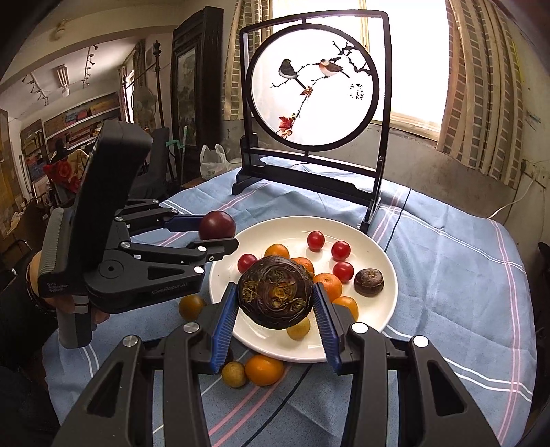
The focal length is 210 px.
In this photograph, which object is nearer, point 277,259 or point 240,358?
point 277,259

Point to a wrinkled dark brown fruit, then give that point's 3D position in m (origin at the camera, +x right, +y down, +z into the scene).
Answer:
(275, 292), at (-0.001, 0.031, 0.109)

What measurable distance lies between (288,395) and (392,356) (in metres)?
0.164

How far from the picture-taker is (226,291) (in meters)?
0.108

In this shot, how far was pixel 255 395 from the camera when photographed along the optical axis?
17.2 centimetres

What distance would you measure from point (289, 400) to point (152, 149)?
7.540 feet

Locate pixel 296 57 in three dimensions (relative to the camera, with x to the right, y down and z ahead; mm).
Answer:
(41, -368, 327)

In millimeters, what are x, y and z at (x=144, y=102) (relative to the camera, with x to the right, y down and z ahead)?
(-1397, -1392, 1583)

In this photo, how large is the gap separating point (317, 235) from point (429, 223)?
305mm

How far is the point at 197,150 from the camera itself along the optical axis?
150.0 centimetres

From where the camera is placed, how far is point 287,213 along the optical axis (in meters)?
0.457

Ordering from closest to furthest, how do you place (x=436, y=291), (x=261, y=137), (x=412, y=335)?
(x=412, y=335) < (x=436, y=291) < (x=261, y=137)

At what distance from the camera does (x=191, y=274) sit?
12.8 cm

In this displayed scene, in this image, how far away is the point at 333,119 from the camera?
1.230 feet

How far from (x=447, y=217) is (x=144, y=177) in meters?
2.285

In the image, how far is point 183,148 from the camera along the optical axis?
158.7cm

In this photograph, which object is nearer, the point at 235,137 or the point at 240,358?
the point at 240,358

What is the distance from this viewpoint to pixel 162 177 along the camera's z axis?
1.769 m
